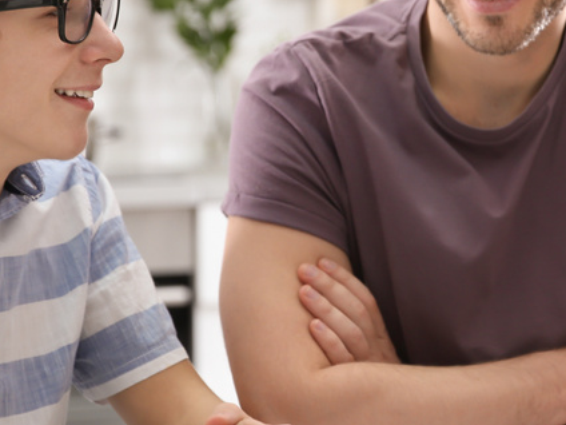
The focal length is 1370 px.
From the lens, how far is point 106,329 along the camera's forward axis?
4.52ft

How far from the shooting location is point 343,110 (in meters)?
1.52

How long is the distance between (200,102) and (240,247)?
79.5 inches

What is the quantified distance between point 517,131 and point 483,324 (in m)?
0.22

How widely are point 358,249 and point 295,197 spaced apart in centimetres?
11

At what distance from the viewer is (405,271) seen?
1509mm

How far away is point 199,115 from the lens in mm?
3463

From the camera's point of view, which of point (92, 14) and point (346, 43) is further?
point (346, 43)

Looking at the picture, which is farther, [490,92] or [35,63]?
[490,92]

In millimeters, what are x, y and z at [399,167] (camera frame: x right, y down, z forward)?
(129, -49, 1509)

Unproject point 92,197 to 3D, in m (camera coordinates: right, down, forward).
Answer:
(-0.19, -0.02, 1.42)

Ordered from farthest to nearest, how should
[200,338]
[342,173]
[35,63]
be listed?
1. [200,338]
2. [342,173]
3. [35,63]

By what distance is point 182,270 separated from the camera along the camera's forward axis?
2.95 m

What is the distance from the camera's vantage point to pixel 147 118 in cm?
344

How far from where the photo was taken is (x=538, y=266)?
1509 millimetres

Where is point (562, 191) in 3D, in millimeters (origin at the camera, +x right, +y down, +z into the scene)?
(311, -23, 1513)

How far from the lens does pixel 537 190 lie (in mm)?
1515

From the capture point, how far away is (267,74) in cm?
155

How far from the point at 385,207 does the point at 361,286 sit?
0.10 meters

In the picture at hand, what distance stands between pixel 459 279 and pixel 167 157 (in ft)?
6.64

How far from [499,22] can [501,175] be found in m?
0.17

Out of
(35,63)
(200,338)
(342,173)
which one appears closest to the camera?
(35,63)

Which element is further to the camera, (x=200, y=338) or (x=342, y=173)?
(x=200, y=338)
